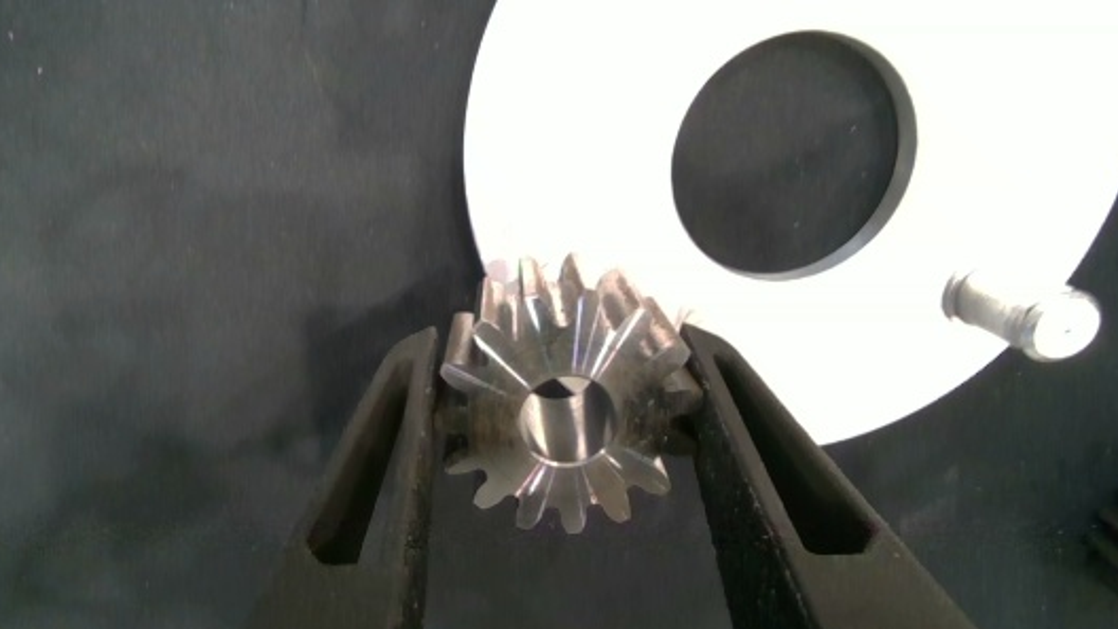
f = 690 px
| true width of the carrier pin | 12 mm |
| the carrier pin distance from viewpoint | 133 mm |
